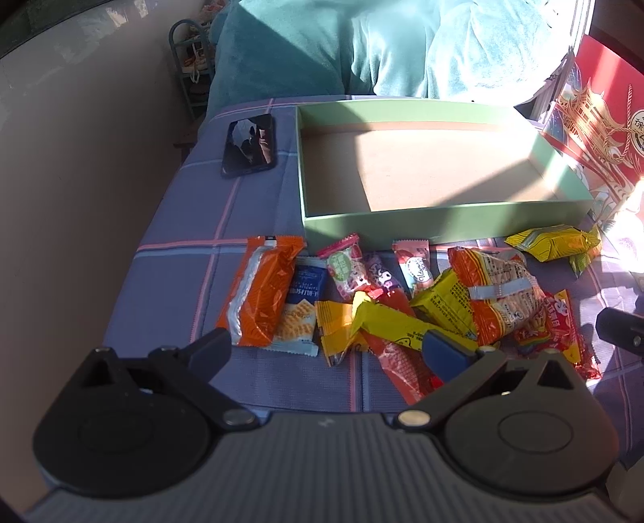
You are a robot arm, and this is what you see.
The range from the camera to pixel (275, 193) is 36.7 centimetres.
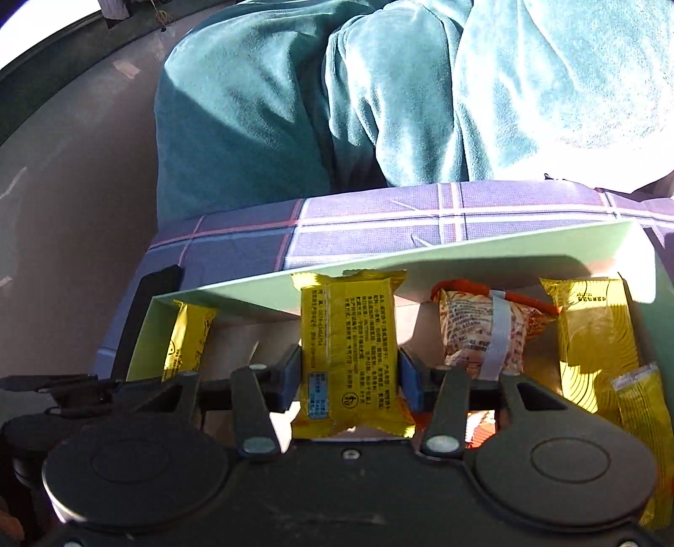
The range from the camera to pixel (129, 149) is 82.2 centimetres.
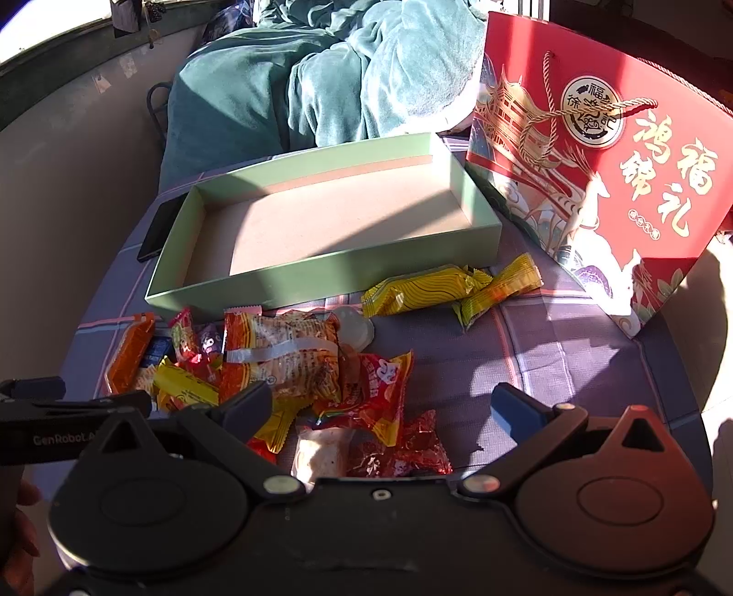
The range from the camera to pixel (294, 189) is 48.8 centimetres.
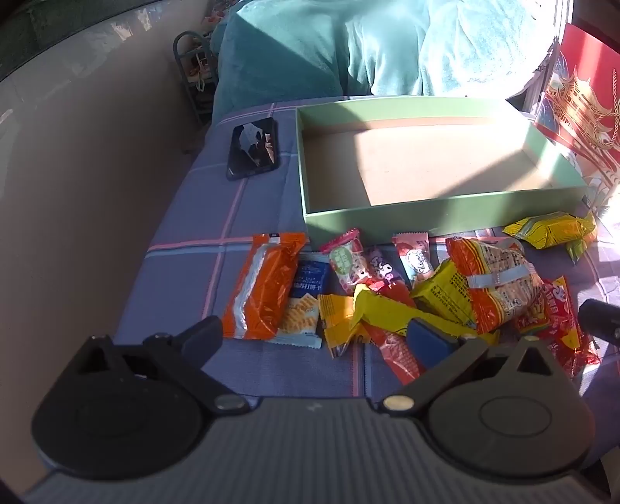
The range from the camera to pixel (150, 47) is 89.4 centimetres.
